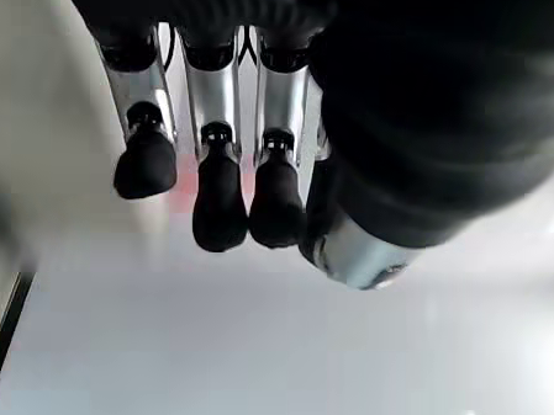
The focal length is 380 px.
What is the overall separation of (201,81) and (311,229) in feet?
0.233

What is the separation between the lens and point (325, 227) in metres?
0.082

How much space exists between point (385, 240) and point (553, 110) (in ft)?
0.103

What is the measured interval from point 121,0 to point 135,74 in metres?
0.055

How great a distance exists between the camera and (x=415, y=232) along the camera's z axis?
0.061 m

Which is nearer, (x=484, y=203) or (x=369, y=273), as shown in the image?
(x=484, y=203)

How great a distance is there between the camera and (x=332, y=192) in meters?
0.071

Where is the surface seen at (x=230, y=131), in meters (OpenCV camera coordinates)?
(-0.018, -0.029, 0.144)

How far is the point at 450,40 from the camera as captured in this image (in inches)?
1.58

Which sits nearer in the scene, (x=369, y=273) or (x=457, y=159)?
(x=457, y=159)

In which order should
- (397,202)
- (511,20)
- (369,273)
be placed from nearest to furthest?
(511,20)
(397,202)
(369,273)

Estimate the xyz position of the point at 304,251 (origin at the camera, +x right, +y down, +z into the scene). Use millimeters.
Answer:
(7, 11, 98)

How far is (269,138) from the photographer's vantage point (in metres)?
0.136

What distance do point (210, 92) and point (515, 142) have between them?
10.5 cm

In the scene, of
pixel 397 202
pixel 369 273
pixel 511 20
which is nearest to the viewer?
pixel 511 20

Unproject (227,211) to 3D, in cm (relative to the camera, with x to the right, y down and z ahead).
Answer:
(-1.5, 0.1, 11.3)

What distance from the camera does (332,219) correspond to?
77mm

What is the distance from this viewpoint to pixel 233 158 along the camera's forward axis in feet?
0.457

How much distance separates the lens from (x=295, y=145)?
0.131 meters

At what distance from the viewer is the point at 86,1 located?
60 mm
